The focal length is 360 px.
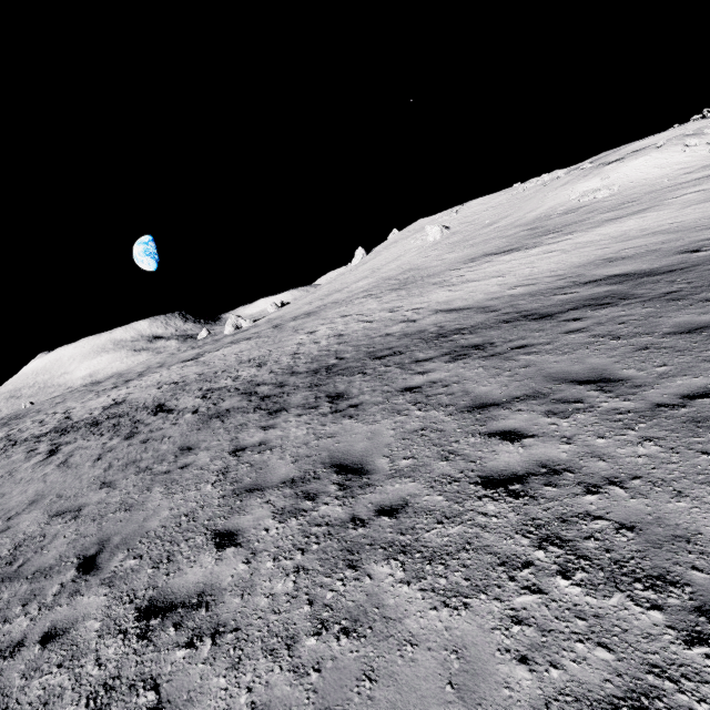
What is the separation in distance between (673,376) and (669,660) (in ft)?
13.9

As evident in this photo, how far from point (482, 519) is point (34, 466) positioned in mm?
16925

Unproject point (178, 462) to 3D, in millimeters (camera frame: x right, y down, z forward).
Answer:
(-4248, 2570, 8523)

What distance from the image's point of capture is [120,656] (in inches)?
136

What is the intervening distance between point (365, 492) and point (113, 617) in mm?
3181

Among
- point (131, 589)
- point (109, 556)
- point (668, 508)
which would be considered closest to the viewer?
point (668, 508)

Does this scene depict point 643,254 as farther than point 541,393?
Yes

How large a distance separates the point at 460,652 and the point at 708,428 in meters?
3.58

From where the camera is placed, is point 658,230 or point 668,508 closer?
point 668,508

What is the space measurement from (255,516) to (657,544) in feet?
14.8

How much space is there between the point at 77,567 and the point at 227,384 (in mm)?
12156

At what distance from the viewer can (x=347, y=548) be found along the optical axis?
12.7 feet

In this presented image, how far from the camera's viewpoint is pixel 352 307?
2952 centimetres

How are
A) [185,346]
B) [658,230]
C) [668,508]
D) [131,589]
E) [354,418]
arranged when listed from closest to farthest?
[668,508]
[131,589]
[354,418]
[658,230]
[185,346]

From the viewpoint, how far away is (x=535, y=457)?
4.31 meters

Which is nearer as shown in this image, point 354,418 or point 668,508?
point 668,508

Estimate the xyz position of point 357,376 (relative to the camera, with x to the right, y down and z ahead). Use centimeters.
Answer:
(8, 65, 1073)

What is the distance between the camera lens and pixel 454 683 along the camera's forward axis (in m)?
2.34

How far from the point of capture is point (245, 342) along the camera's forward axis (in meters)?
34.9

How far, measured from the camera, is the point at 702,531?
277 centimetres

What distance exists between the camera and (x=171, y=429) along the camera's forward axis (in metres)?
12.0

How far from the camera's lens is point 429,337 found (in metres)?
12.6

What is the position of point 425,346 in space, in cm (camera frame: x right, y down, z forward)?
(229, -27, 1156)
